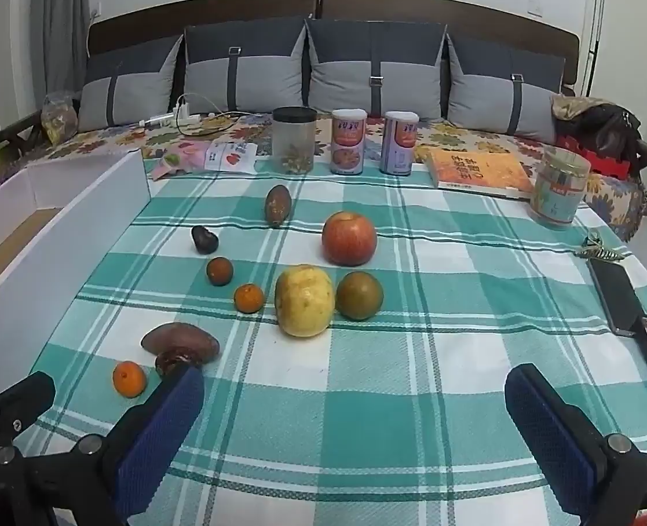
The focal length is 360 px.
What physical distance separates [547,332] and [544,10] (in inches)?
71.36

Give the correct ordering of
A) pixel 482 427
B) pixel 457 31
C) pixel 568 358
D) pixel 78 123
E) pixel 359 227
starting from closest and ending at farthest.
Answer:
pixel 482 427
pixel 568 358
pixel 359 227
pixel 457 31
pixel 78 123

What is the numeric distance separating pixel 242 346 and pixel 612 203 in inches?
52.76

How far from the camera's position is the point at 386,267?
44.0 cm

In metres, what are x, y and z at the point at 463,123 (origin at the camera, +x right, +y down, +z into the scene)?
(0.575, -0.589, 1.331)

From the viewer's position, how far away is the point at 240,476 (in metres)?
0.230

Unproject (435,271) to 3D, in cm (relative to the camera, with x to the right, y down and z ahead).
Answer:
(14.0, 1.1, 43.2)

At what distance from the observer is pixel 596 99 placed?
3.537 ft

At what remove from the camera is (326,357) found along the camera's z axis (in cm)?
32.8

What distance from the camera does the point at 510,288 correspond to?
1.321ft

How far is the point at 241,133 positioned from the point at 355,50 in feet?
1.932

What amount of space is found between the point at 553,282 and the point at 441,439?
28.9 centimetres

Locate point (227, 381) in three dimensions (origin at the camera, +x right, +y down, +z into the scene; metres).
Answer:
(-0.088, 0.106, 0.302)

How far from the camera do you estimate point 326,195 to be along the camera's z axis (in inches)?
23.57

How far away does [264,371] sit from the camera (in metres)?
0.314

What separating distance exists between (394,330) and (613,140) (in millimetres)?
1350

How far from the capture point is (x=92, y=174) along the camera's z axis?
54.3 centimetres

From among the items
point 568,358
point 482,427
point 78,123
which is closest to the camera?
point 482,427

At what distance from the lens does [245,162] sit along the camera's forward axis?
27.02 inches

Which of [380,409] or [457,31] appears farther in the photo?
[457,31]

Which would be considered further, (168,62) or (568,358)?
(168,62)

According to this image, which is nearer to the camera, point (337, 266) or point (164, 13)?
point (337, 266)

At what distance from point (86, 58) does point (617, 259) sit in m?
2.356
